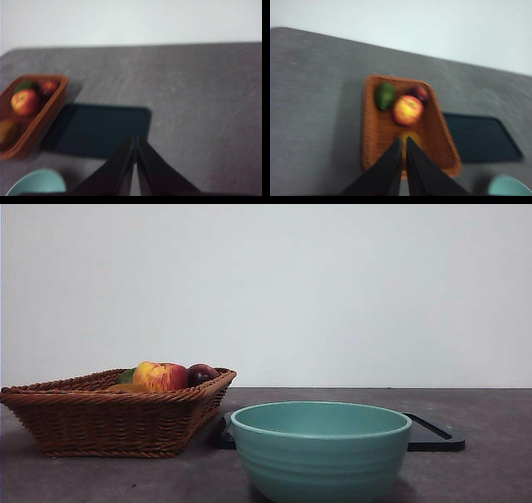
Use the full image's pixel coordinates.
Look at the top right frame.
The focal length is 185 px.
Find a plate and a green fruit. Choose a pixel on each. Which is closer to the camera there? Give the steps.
Plate: at (480, 137), depth ≈ 54.2 cm
Green fruit: at (384, 96), depth ≈ 46.1 cm
Depths: 46.1 < 54.2
Closer to the camera: green fruit
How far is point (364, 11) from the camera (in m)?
0.667
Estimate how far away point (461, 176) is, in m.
0.431
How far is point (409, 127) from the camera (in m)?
0.478
